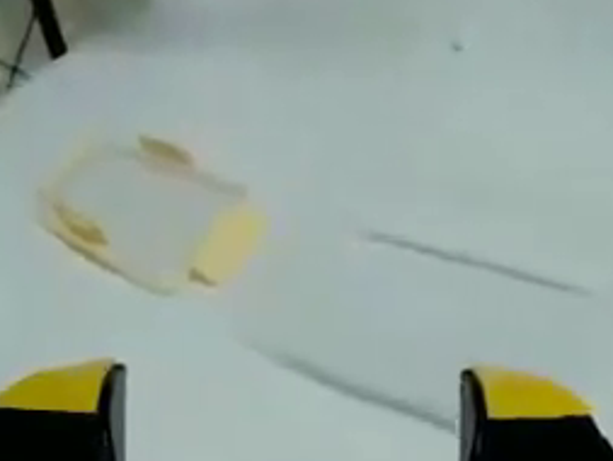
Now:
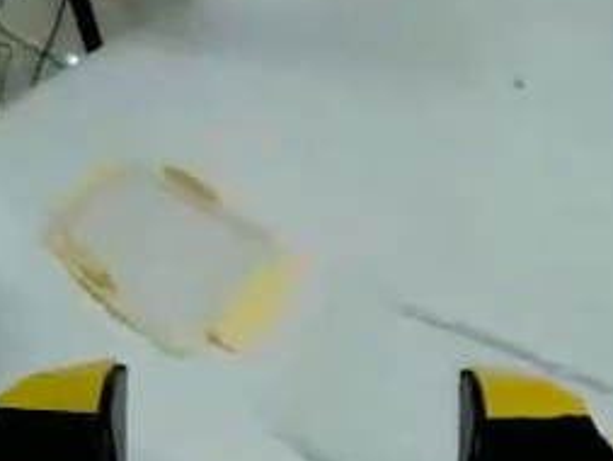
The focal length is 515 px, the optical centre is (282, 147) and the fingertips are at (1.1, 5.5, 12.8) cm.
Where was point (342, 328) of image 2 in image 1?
[314, 257]
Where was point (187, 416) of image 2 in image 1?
[179, 344]
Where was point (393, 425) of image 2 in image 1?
[371, 331]
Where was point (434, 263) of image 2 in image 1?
[394, 197]
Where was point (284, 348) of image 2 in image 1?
[262, 277]
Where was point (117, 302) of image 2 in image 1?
[107, 253]
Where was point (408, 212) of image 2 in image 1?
[366, 159]
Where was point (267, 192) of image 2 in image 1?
[236, 154]
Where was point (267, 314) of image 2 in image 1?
[244, 252]
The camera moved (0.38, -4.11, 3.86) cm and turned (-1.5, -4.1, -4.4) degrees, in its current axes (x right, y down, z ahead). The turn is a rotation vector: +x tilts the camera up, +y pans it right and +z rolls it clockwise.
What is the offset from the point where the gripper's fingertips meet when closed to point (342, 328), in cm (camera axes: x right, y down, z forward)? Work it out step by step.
In image 1: (314, 257)
Lens distortion: too large to triangulate
Estimated depth ≈ 28.3 cm
Right of the camera ≈ 3.5 cm
Down from the camera ≈ 10.5 cm
Offset = (right, down, depth) - fingertips = (3.5, 10.5, 28.3) - (1.1, 5.5, 12.8) = (2.4, 5.0, 15.5) cm
Would the fingertips close on that exact spot? no
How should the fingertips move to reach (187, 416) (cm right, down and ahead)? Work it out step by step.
In image 1: (179, 344)
Lens distortion: too large to triangulate
Estimated depth ≈ 24.7 cm
Right of the camera ≈ -5.1 cm
Down from the camera ≈ 14.5 cm
Offset = (right, down, depth) - fingertips = (-5.1, 14.5, 24.7) - (1.1, 5.5, 12.8) = (-6.2, 9.0, 11.9) cm
Would the fingertips close on that exact spot? no
